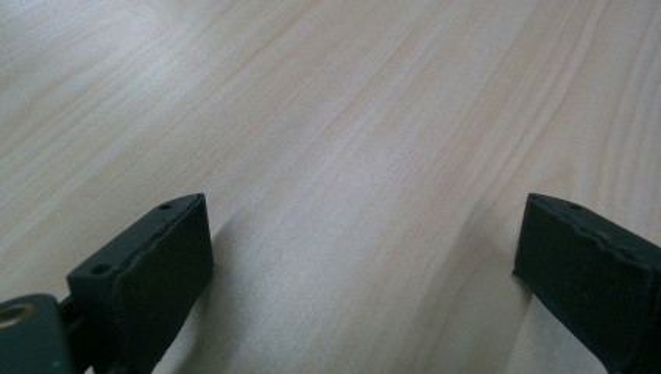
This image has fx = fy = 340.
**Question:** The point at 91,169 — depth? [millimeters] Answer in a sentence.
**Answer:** Relative to the camera, the point at 91,169 sits at a depth of 117 mm.

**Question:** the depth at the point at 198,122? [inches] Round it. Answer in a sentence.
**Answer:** The z-distance from the camera to the point at 198,122 is 5 in.

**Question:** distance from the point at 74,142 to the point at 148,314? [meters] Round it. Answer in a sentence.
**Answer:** The point at 74,142 and the point at 148,314 are 0.09 m apart.

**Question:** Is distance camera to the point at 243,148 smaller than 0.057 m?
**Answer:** No.

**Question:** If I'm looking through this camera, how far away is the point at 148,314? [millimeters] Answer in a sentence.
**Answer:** Measured from the camera, the point at 148,314 is 65 mm away.

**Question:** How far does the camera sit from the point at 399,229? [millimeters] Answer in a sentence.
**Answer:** Along the camera's viewing axis, the point at 399,229 is 107 mm out.

